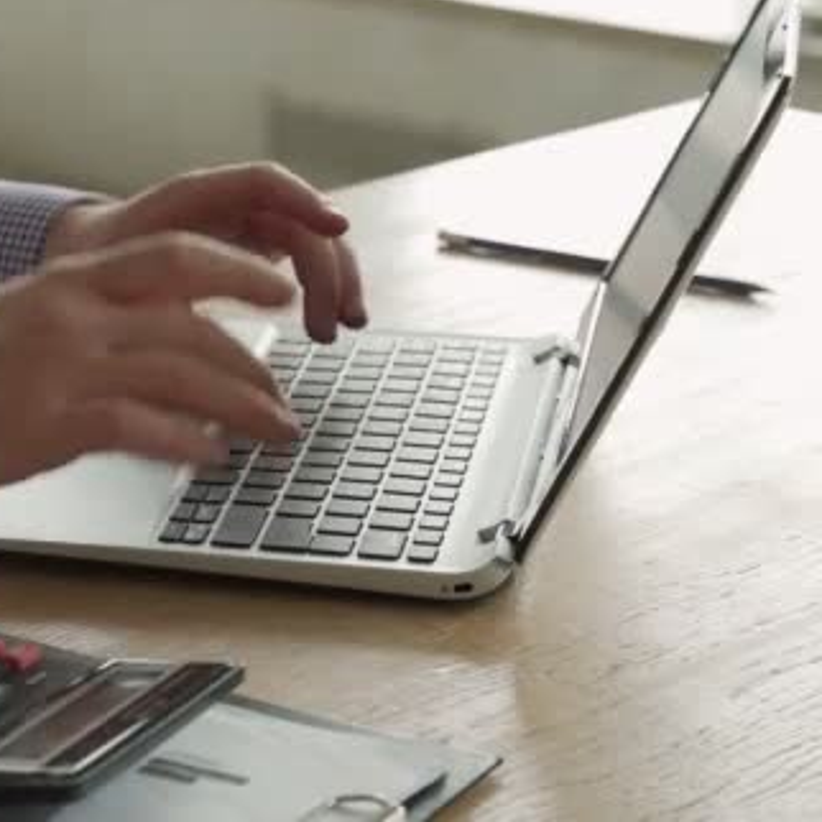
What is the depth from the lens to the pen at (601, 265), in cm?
204.5
